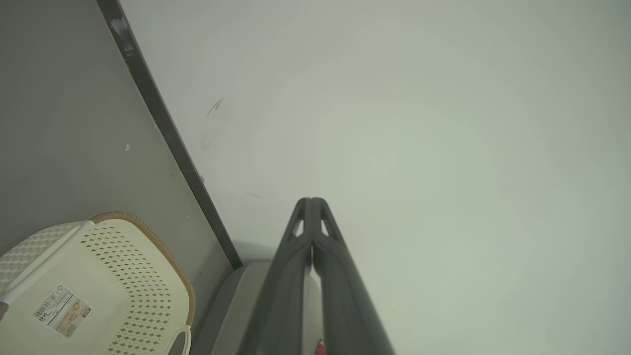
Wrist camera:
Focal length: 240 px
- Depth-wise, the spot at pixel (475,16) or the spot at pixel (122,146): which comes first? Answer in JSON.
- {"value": "spot at pixel (475,16)"}
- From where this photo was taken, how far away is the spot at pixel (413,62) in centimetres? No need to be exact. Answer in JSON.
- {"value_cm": 44}
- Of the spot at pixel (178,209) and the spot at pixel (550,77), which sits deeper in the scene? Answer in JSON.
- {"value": "spot at pixel (178,209)"}
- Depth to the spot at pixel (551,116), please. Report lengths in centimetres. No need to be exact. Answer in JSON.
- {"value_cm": 44}
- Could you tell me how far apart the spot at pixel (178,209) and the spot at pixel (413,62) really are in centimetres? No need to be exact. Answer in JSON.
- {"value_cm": 67}
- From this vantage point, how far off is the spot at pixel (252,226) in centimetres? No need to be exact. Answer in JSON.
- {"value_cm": 73}
